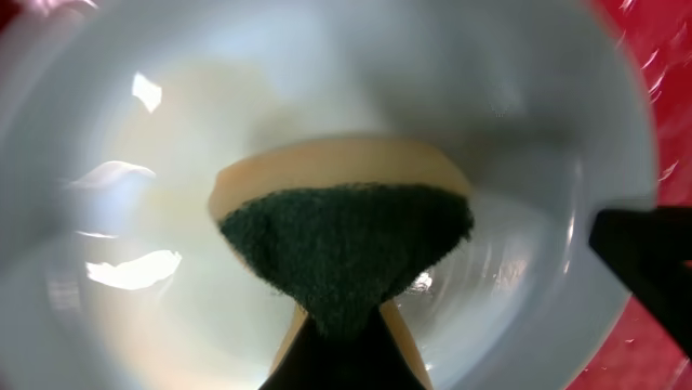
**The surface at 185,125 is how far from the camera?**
Maybe 8.5 centimeters.

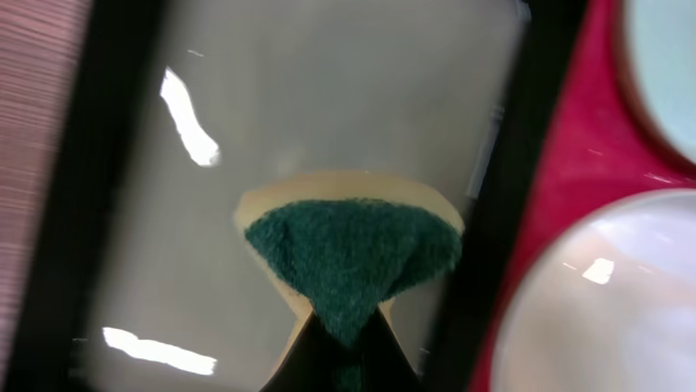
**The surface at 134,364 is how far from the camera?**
Maybe 17.9 centimeters.

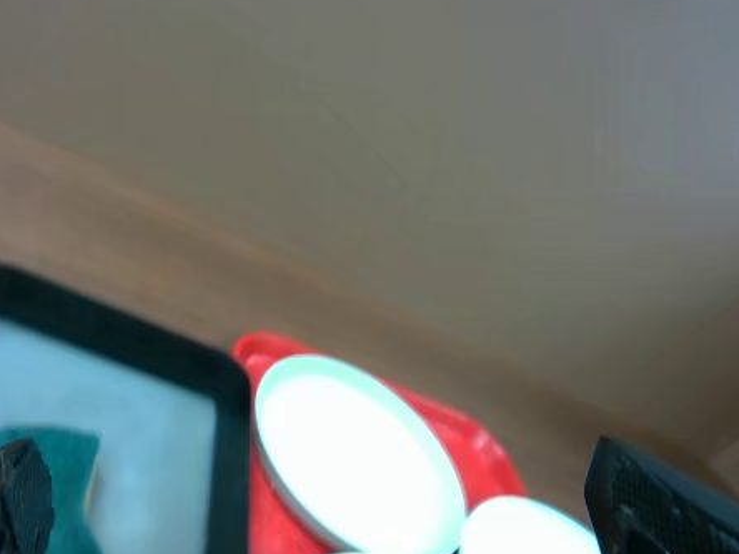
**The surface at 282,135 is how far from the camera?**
Maybe 58.1 centimeters.

